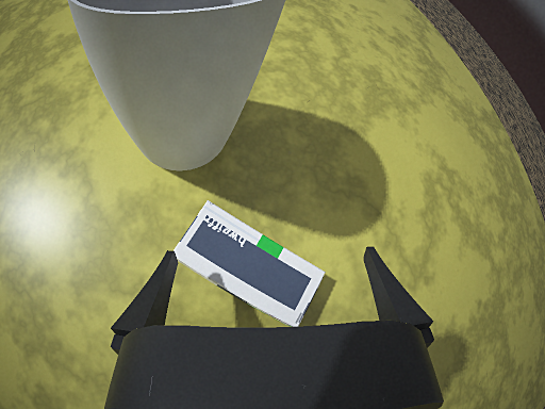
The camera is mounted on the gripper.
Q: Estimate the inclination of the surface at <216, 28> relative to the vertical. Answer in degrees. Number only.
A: 1
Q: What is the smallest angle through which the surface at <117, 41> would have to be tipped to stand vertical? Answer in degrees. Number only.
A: 1
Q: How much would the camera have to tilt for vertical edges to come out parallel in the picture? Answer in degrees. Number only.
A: 67
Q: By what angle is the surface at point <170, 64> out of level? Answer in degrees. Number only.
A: 88
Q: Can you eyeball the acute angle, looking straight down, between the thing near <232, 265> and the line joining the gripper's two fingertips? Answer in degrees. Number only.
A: 30
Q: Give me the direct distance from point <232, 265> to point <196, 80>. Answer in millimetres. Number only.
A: 97
